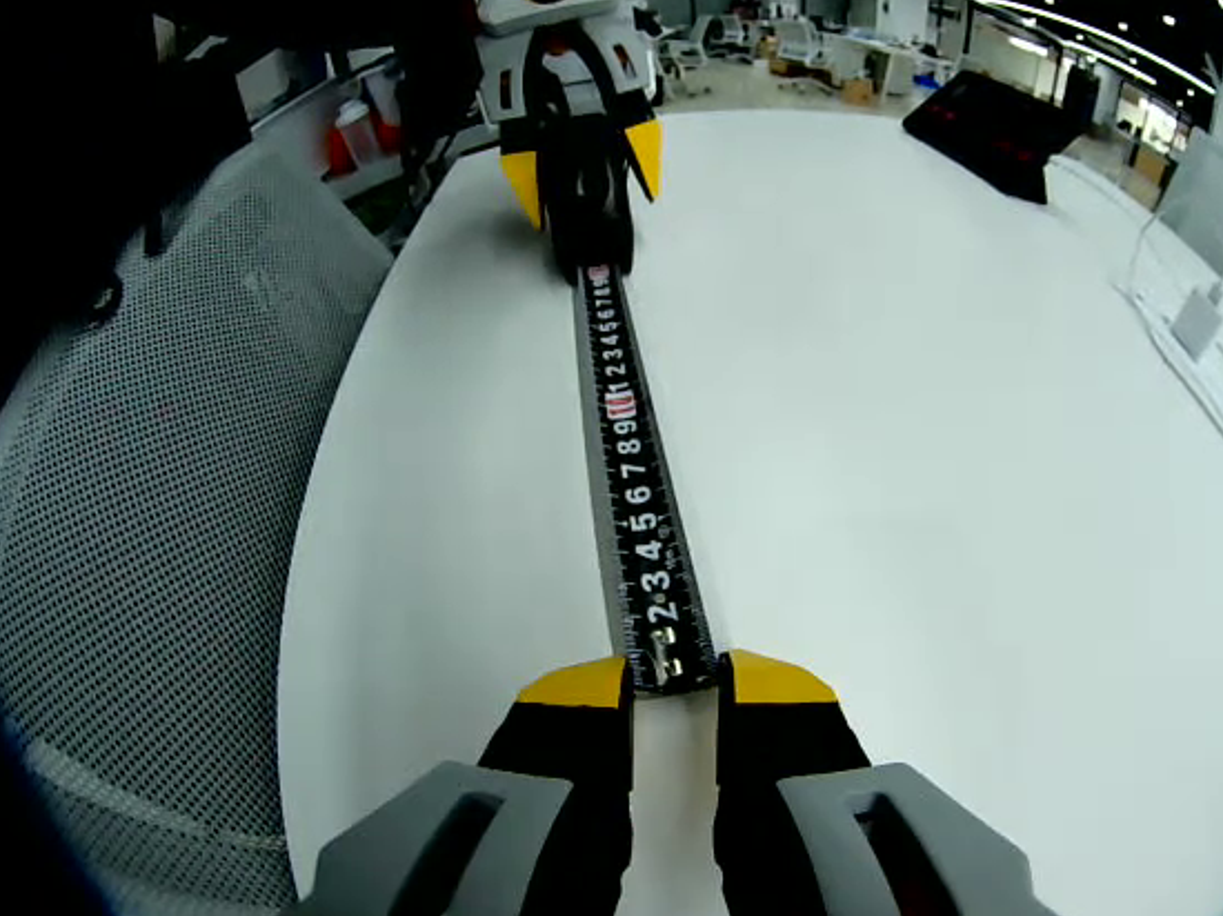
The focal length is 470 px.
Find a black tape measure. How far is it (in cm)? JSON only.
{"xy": [668, 648], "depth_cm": 12.1}
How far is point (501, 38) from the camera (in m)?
0.19
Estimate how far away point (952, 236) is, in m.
0.29
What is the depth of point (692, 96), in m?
2.82
